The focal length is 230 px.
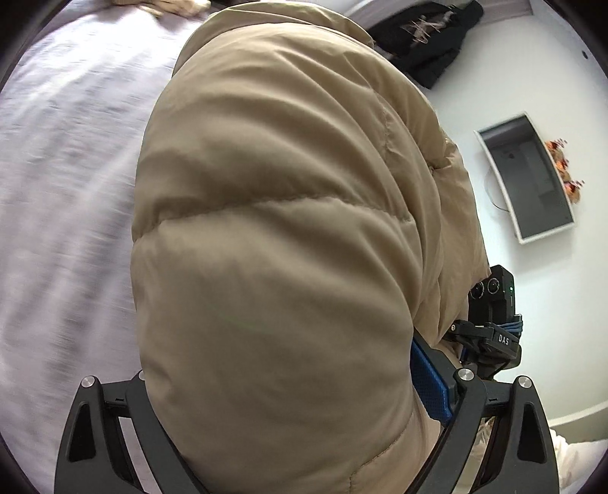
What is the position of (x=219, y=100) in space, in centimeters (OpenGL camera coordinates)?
(-2.7, 4.9, -5.7)

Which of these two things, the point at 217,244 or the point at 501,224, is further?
the point at 501,224

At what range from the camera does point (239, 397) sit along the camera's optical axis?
0.05 meters

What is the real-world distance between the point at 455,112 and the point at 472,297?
1529 millimetres

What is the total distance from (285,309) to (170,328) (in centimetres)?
3.1

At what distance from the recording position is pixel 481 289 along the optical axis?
0.911 feet

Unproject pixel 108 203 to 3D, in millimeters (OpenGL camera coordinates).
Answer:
(-159, 46, -137)

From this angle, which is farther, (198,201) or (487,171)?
(487,171)

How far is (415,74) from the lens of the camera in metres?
1.16

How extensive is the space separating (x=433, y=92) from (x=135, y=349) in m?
1.97

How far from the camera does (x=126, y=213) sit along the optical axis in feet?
0.48

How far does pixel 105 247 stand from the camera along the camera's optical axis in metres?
0.13

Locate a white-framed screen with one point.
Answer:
(528,178)

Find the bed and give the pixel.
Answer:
[64, 182]

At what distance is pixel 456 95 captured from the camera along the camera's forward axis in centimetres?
104.9

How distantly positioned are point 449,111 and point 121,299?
182.5 cm

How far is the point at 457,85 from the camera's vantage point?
1.01m

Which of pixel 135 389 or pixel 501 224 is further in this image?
pixel 501 224

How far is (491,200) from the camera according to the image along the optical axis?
104.8 cm
